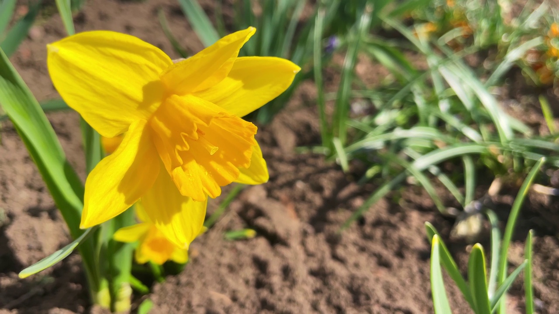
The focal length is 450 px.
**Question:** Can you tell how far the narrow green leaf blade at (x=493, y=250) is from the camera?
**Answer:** 272 mm.

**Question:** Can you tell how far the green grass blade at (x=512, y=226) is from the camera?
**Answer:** 242 mm.

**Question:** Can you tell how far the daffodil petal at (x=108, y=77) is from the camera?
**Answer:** 165 mm.

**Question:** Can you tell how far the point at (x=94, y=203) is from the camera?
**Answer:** 168 mm.

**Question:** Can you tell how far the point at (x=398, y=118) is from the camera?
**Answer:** 393 mm.

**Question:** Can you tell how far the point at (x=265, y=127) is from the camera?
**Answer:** 405 mm.

